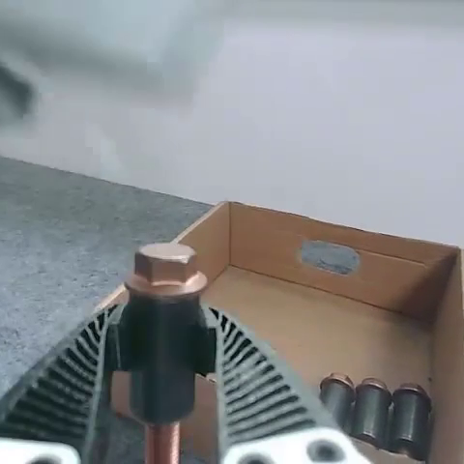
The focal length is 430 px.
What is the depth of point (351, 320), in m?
0.32
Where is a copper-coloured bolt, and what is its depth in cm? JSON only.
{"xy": [166, 271], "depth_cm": 10.9}
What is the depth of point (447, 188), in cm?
40.2
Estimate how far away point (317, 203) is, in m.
0.47
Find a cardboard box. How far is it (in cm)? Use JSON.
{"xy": [392, 321], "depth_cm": 32.0}
